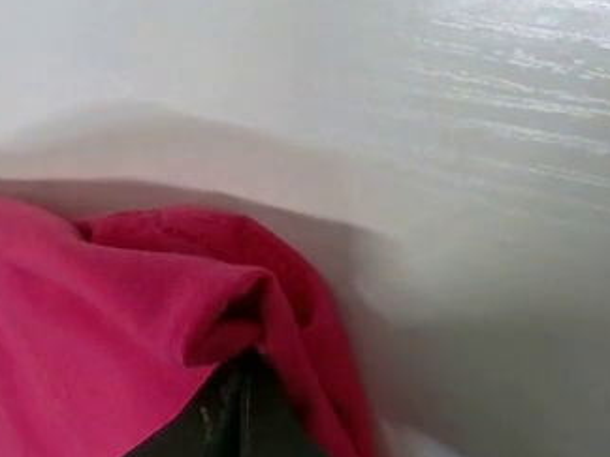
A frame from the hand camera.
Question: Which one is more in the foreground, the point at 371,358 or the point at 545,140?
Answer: point at 545,140

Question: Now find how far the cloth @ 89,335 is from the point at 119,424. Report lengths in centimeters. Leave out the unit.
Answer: 2.4

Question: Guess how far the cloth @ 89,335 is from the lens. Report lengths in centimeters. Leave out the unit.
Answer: 17.1

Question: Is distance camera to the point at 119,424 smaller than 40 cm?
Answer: Yes.

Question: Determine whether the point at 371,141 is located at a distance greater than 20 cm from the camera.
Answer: No.

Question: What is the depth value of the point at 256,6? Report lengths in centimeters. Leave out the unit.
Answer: 11.7

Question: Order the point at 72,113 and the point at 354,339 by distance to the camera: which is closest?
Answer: point at 354,339

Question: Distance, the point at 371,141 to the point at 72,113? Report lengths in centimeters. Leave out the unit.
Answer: 9.1

